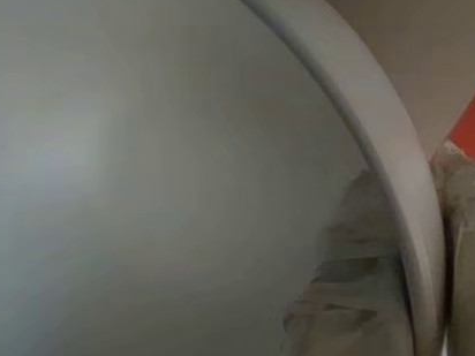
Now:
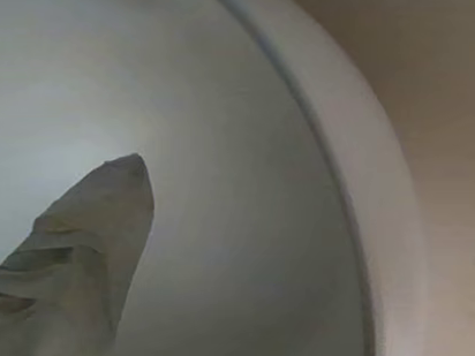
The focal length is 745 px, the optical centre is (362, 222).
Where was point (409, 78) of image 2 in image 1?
out of view
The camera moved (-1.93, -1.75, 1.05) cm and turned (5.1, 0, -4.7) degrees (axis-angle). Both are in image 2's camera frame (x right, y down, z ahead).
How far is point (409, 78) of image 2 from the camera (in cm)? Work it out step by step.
In image 1: out of view, so can't triangulate
Estimated depth ~ 14.7 cm
